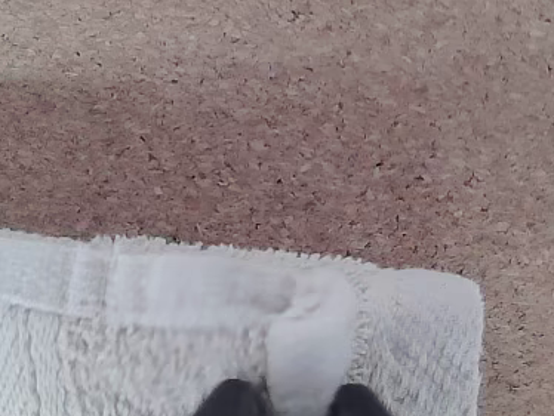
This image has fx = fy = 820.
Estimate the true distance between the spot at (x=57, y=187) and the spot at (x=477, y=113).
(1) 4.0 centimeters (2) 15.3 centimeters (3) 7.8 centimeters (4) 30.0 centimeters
(3) 7.8 centimeters
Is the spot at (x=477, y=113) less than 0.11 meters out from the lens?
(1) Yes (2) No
(2) No
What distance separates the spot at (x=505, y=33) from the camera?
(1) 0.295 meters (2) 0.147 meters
(2) 0.147 meters
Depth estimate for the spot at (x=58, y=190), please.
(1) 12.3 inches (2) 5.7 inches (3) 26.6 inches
(2) 5.7 inches
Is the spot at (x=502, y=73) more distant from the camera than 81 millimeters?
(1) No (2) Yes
(2) Yes
